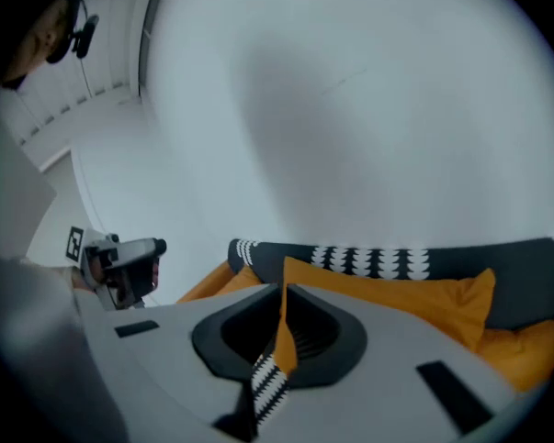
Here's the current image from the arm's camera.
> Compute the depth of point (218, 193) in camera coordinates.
30.6 inches.
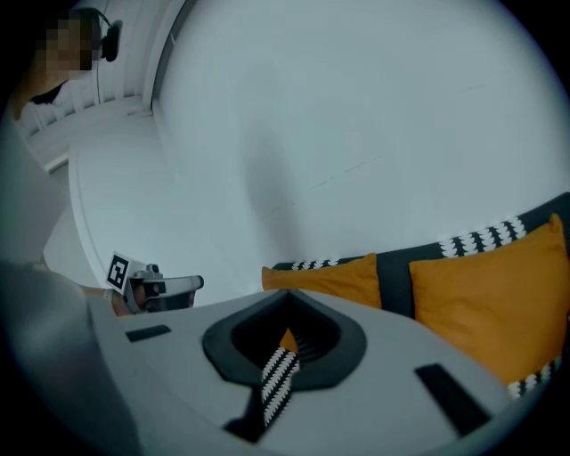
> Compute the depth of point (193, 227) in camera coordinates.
40.0 inches.
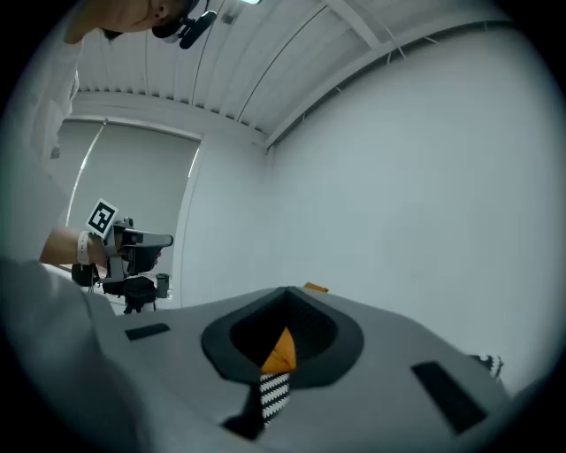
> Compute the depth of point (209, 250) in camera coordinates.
55.4 inches.
